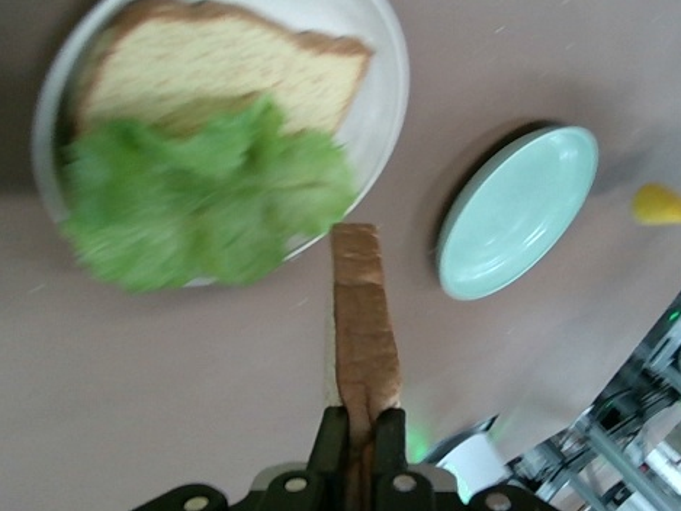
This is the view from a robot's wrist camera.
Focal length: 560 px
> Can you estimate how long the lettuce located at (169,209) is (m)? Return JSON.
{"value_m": 0.160}
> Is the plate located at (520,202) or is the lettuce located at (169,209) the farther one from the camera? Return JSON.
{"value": "plate"}
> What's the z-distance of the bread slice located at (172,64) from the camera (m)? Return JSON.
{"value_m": 0.260}
